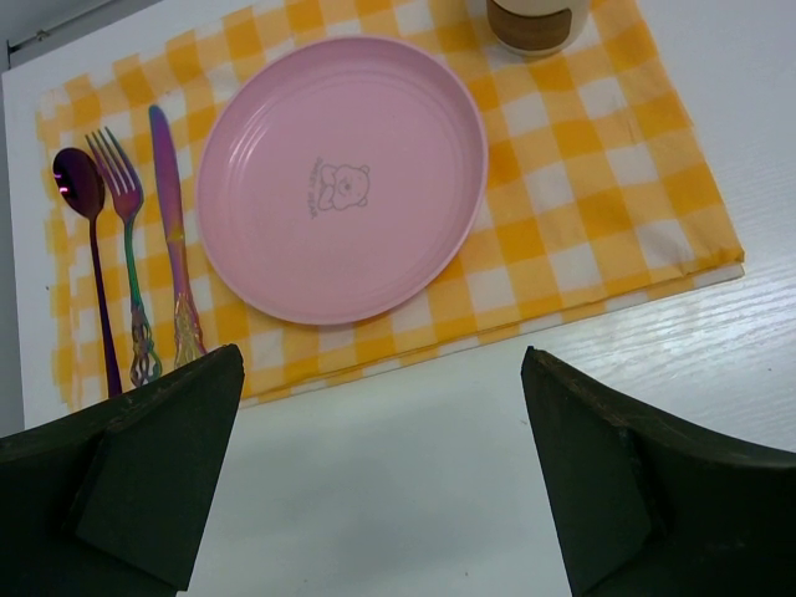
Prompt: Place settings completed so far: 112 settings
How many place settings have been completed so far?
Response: So far, 112 settings have been completed.

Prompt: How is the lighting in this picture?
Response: Somewhat dim, with soft reflections on the table.

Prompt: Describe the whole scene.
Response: A place setting is laid out on a white table, with a pink plate bearing a bear design on a yellow and white checkered cloth. A spoon, a fork and a knife with a shiny multicoloured finish lie to the left of the plate, and part of a light-coloured container shows at the top. Two dark gripper fingers reach in from the bottom corners.

Prompt: Camera view: the spoon at (77, 187) left or right of the gripper?
Response: left

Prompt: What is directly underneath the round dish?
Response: A yellow and white checkered cloth is underneath it.

